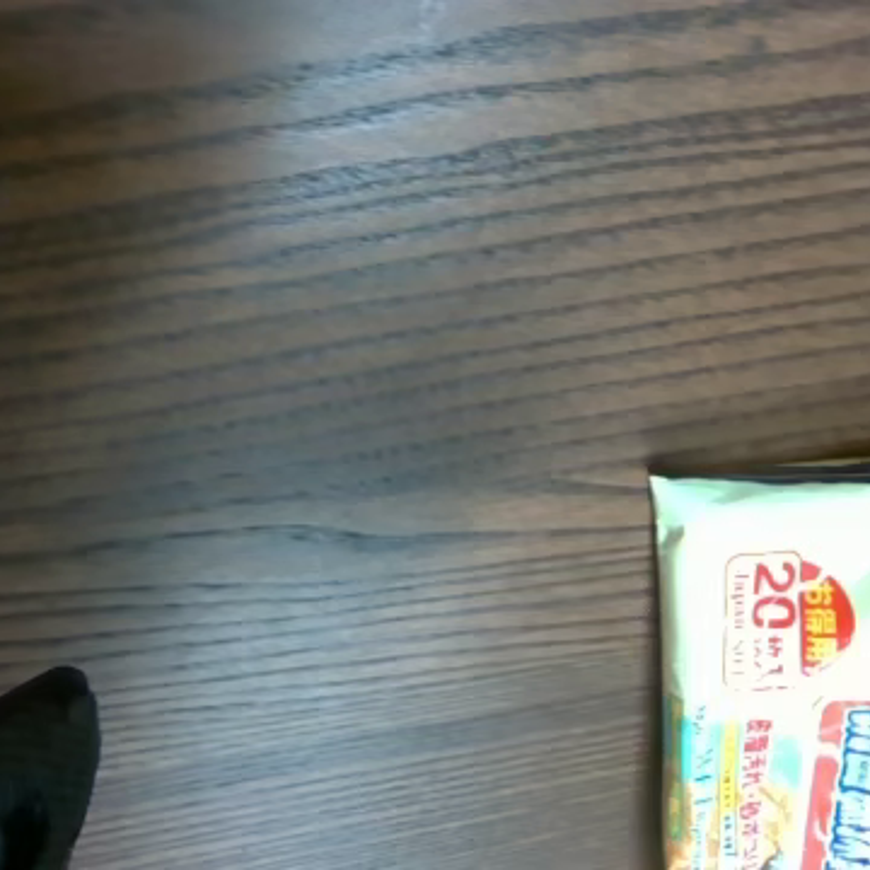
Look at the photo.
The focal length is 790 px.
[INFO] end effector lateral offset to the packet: Right 11 cm.
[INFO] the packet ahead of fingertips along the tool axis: 11 cm.
